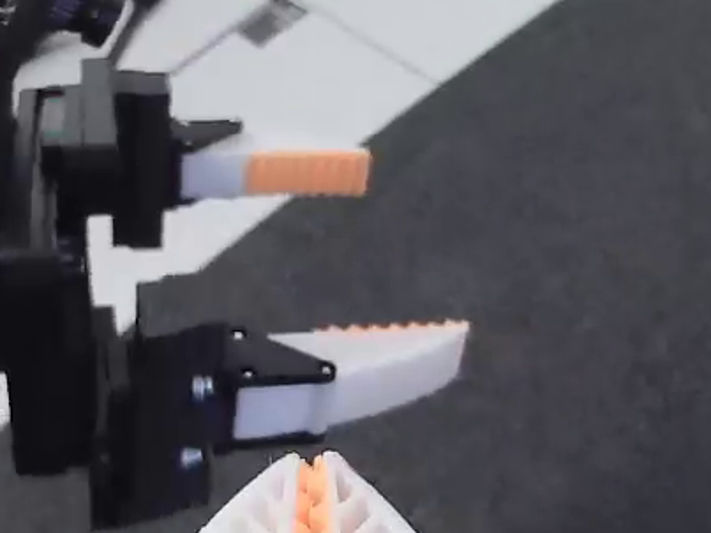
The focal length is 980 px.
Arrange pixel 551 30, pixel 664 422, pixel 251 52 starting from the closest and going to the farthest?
1. pixel 664 422
2. pixel 551 30
3. pixel 251 52

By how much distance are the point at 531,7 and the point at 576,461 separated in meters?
0.31

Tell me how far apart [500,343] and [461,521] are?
82mm

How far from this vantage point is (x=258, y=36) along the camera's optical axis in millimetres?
676

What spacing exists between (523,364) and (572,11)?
0.25 metres

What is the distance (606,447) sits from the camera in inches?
13.59

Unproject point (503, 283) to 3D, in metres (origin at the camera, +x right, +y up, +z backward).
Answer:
(0.064, -0.007, -0.420)

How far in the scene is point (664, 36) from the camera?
48.9cm

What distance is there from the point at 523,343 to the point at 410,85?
212mm

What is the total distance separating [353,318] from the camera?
1.449 ft

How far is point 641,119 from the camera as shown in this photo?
0.45 m

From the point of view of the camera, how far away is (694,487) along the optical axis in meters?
0.32

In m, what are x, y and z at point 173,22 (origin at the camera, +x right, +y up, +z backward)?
(-0.145, 0.201, -0.760)

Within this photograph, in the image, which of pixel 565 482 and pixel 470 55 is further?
pixel 470 55

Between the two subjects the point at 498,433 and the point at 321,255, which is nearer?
the point at 498,433

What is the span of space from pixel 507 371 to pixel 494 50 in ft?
0.74

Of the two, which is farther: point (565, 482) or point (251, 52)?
point (251, 52)

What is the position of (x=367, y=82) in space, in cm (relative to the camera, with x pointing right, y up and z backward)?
(0.8, 11.1, -57.4)

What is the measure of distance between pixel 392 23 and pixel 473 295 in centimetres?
25.1

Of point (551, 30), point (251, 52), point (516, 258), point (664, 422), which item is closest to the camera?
point (664, 422)

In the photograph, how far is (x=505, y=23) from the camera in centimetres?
55.5

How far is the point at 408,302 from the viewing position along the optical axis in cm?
43.4

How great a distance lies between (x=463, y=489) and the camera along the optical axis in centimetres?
35.9
